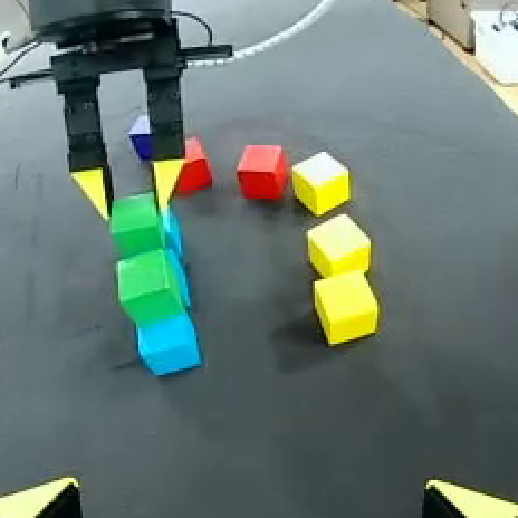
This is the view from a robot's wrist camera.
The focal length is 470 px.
(1) I'm wondering whether the green cube at (150, 295) is less wide than 7 centimetres. (Y/N)
Solution: Y
(2) What would you say the width of the yellow cube at (349, 311) is? (in centimeters) Roughly is fine.
Solution: 3 centimetres
(3) How far apart, point to point, are the blue cube at (170, 340) and the green cube at (150, 295)? (in centimeters) Roughly is fine.
Solution: 3 centimetres
